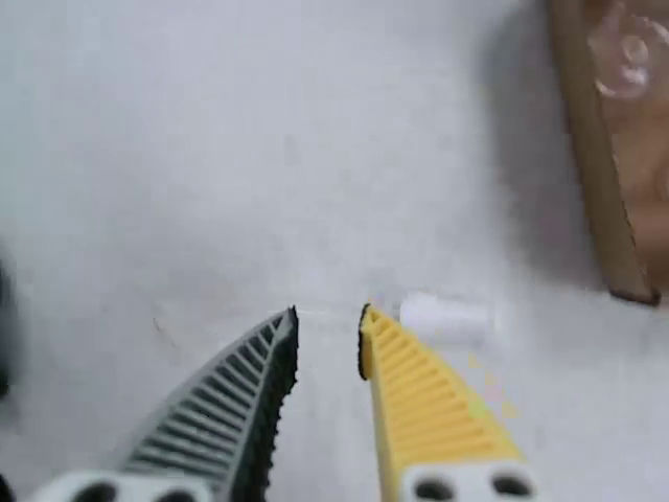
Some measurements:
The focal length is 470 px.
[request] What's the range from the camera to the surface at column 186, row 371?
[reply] 0.25 m
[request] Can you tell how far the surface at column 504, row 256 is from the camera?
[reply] 0.21 m
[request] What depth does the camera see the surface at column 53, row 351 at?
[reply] 0.27 m
